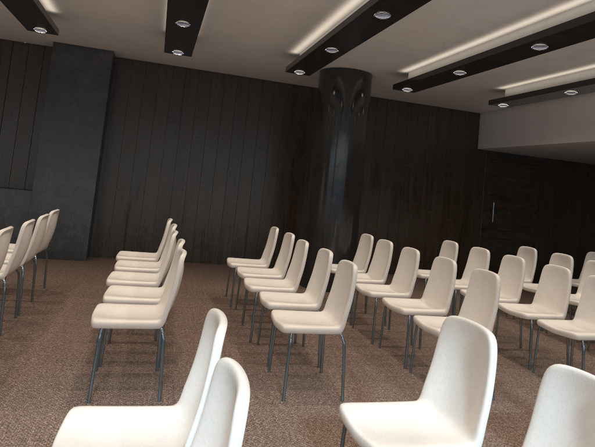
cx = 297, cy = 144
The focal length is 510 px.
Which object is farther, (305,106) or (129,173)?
(305,106)

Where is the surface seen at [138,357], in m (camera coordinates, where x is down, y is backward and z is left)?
(1.62, -3.87, 1.21)

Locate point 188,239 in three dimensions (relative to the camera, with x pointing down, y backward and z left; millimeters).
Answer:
(1536, -8268, 1769)

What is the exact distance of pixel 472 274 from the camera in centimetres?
422

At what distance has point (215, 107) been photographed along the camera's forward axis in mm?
8495

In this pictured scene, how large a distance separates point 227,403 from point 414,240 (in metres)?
8.30

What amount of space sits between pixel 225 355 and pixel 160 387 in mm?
1002

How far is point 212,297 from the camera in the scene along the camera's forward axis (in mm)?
6057

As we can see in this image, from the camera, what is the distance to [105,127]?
791cm

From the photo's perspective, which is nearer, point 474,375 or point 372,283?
point 474,375

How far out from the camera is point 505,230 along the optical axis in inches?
390

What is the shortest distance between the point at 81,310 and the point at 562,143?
696 centimetres

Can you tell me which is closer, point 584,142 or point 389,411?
point 389,411

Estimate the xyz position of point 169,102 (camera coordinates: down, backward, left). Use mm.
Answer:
(-693, -8302, 2079)

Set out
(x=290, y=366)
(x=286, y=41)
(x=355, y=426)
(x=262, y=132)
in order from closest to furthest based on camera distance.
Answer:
(x=355, y=426) → (x=290, y=366) → (x=286, y=41) → (x=262, y=132)

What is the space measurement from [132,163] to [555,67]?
20.3 feet

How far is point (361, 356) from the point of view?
4.43 meters

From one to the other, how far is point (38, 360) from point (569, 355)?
15.9 ft

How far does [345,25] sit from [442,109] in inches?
215

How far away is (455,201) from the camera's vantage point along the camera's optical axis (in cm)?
961

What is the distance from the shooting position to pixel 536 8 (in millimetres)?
4430

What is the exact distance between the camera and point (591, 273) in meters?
6.00

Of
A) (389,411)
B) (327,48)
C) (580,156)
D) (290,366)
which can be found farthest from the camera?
(580,156)
